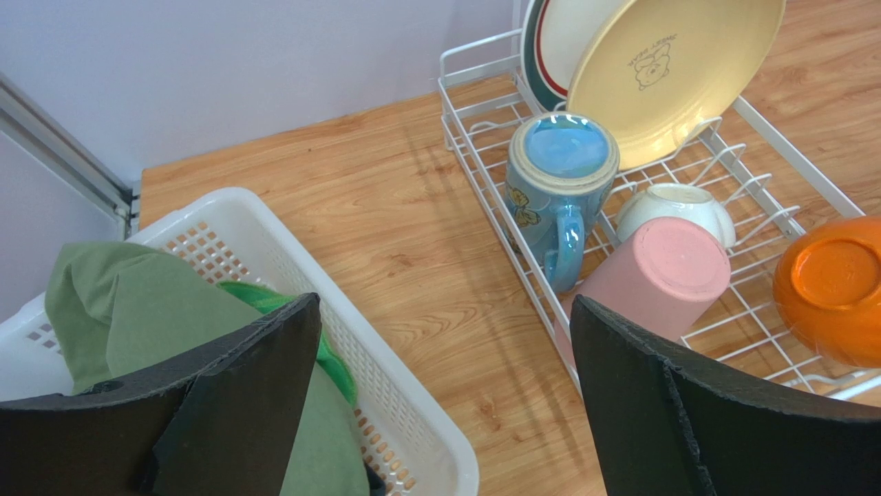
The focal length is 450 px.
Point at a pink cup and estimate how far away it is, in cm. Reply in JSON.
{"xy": [662, 277], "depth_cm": 26.1}
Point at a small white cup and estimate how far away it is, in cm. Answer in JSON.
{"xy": [686, 202], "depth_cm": 37.8}
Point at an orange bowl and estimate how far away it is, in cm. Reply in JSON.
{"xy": [827, 277], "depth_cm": 32.3}
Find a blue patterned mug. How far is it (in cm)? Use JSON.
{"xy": [561, 171], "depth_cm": 32.8}
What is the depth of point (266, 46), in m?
0.493
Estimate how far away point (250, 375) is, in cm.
9.6
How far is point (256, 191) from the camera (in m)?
0.545
